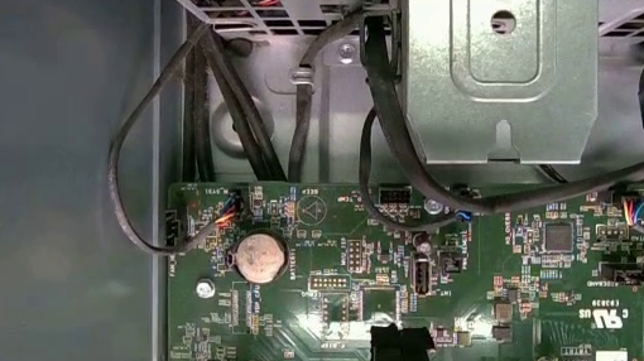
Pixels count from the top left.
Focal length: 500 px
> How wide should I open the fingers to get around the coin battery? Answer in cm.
2.0 centimeters
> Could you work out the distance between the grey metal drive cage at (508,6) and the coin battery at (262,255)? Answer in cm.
13.4 centimeters
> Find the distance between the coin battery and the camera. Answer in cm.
20.1 centimeters
